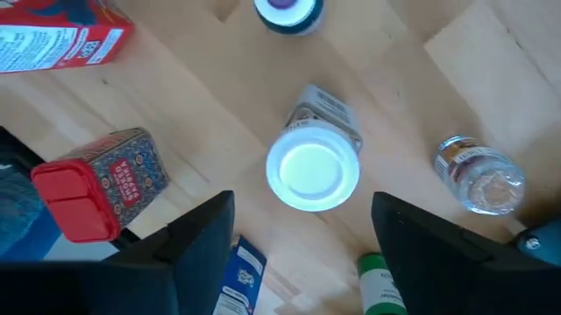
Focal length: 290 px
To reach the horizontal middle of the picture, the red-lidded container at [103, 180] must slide right.
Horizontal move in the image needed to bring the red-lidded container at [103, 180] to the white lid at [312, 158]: right.
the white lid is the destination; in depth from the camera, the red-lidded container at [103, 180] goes closer
